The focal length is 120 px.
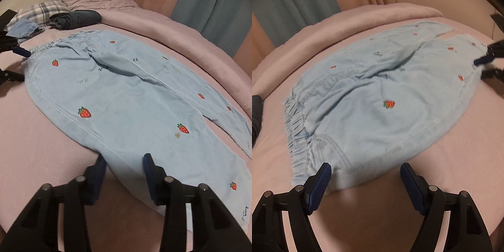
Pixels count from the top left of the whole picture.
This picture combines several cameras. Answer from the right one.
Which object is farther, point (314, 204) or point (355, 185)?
point (355, 185)

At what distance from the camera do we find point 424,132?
0.474 feet

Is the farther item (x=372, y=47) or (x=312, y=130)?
(x=372, y=47)

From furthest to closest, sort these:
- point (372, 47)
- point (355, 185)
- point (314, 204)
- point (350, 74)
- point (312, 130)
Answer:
point (372, 47), point (350, 74), point (312, 130), point (355, 185), point (314, 204)

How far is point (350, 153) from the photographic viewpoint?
0.14m

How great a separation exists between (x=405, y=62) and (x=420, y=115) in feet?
0.43

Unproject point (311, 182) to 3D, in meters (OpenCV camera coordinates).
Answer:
(-0.049, 0.042, 0.073)

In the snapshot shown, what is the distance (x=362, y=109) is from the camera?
17.2 cm

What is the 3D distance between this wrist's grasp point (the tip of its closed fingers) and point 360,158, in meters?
0.01

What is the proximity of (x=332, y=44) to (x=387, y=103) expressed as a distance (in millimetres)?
427

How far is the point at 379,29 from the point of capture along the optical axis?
0.39 meters

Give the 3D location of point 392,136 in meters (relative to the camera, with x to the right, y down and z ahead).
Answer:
(0.017, 0.012, 0.145)

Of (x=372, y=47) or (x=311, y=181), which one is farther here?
(x=372, y=47)

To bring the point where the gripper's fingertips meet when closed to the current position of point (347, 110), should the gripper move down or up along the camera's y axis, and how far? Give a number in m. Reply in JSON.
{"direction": "up", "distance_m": 0.064}

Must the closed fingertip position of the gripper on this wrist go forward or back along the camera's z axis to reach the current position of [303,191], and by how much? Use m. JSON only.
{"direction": "back", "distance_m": 0.067}

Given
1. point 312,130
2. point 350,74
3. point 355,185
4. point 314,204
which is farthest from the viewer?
point 350,74

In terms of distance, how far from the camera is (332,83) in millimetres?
213

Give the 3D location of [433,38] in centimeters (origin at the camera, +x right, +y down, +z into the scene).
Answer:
(17.6, -26.9, 26.9)

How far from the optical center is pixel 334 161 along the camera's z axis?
137 millimetres

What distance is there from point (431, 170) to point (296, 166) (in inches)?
7.63

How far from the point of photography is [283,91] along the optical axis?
0.30m

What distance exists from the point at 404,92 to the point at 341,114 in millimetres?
102

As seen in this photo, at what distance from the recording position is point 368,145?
0.468 ft

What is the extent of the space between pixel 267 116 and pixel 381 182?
1.284 feet

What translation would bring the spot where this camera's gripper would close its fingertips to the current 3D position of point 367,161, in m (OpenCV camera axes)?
(-0.001, -0.001, 0.006)

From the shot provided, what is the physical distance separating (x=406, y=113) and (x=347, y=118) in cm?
8.3

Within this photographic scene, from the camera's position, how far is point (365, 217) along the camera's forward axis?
0.12 m
